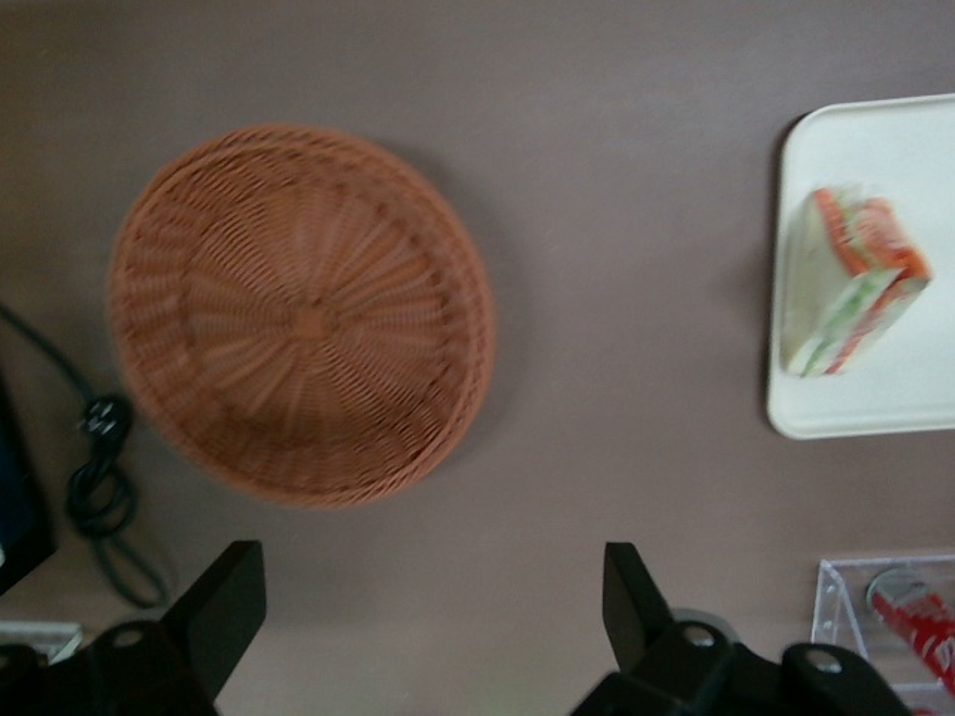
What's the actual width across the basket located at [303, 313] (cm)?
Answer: 28.8 cm
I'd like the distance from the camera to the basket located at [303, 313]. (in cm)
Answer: 48.0 cm
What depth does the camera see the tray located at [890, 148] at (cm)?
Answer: 44.0 cm
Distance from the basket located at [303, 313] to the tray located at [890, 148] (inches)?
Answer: 18.8 in
